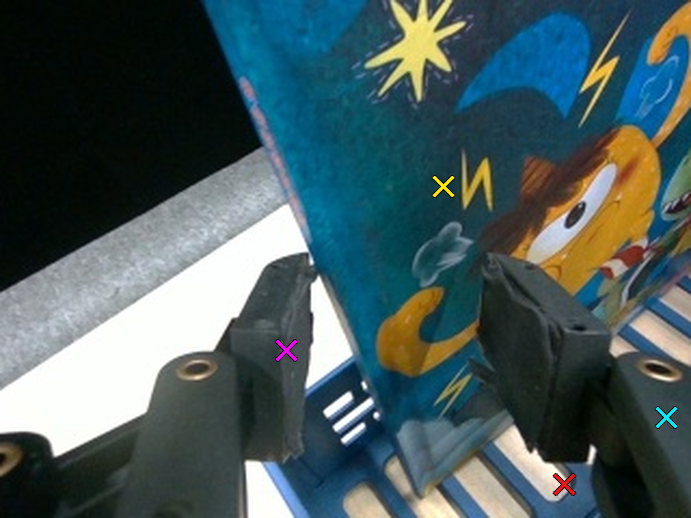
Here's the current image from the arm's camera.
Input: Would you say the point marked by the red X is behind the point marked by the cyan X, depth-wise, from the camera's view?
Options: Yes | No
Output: Yes
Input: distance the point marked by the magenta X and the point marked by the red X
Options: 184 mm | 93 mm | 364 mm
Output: 184 mm
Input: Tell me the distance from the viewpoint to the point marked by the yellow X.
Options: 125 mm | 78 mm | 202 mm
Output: 78 mm
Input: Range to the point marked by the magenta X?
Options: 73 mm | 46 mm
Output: 73 mm
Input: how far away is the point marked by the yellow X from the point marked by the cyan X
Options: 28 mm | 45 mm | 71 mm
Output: 45 mm
